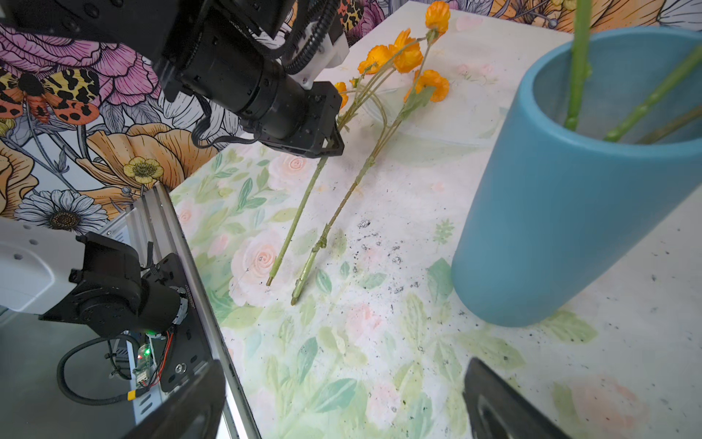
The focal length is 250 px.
Alignment to the blue vase near (574, 194), two components please: lateral and vertical. I need it in mm. Use signs: + is right and up.
=> [+96, +55]
What's the horizontal offset of the pink flower near (384, 400) from the tool tip in this view in mm? Use signs: + is right.
=> +44
tcp to the pink flower near (384, 400) along the approach axis, how far
I need it in mm.
=> 92
